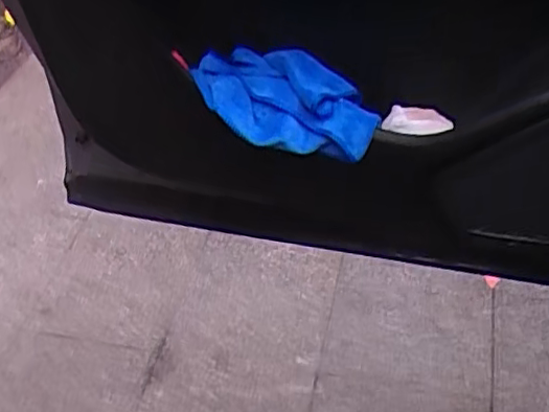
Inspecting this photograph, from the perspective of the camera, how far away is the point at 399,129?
0.73 metres

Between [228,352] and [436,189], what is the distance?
663 mm

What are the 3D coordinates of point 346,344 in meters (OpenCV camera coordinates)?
(0.139, 0.266, 1.257)

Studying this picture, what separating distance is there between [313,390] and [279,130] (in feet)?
1.99

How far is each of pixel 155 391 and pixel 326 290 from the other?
399 mm

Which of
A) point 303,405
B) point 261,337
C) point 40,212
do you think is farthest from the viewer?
point 40,212

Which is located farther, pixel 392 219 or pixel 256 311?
pixel 256 311

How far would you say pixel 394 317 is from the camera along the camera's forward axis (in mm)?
1294

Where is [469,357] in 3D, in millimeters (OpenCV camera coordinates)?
(362, 281, 1214)

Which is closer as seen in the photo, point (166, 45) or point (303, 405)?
point (166, 45)

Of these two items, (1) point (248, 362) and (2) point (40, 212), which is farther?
(2) point (40, 212)

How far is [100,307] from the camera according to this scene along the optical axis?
1.35 m

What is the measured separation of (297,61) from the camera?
0.78 metres

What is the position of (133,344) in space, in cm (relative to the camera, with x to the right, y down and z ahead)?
(-27.4, 26.9, 126.9)

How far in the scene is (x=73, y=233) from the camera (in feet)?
5.08

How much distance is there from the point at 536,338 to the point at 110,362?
809 mm

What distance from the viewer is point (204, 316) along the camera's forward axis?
4.307ft

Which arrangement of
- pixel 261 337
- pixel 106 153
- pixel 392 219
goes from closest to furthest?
pixel 392 219, pixel 106 153, pixel 261 337

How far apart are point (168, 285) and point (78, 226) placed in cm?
32.2

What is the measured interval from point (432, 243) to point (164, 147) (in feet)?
1.30

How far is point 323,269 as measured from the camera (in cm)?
141.0

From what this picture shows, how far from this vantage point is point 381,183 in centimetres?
75.8

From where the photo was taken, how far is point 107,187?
107.4cm
